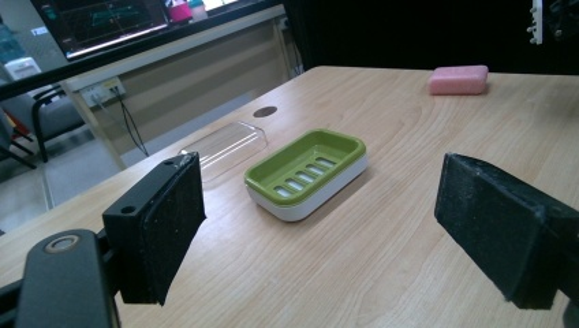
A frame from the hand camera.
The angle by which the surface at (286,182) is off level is 0 degrees.
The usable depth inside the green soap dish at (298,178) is 3 cm.
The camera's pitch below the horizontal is 33 degrees.
